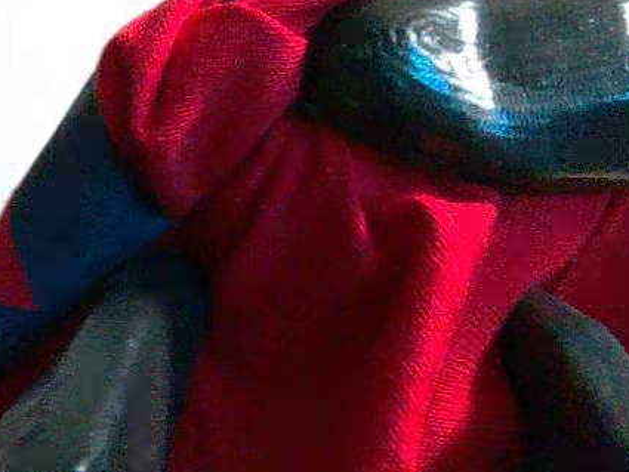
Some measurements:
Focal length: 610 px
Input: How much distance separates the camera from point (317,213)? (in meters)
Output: 0.082 m
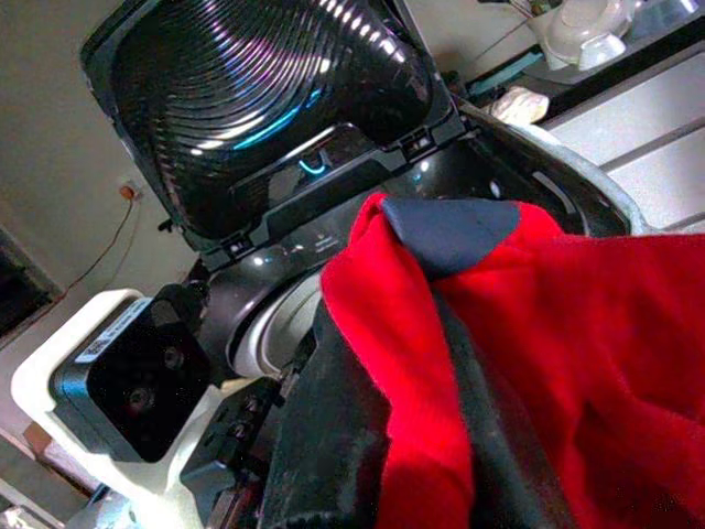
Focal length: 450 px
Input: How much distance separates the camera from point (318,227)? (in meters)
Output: 0.693 m
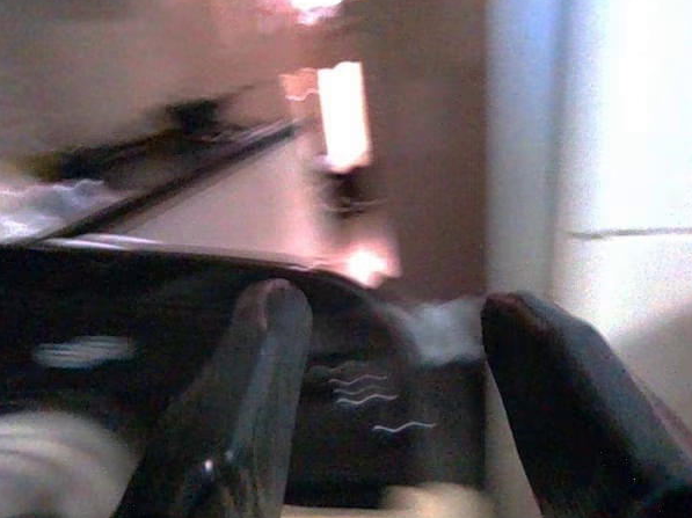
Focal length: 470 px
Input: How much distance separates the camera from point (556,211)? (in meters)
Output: 0.328 m
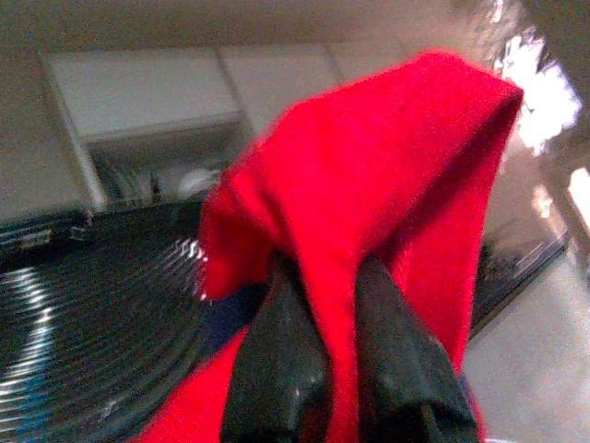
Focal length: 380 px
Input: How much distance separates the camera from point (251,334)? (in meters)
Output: 0.066 m
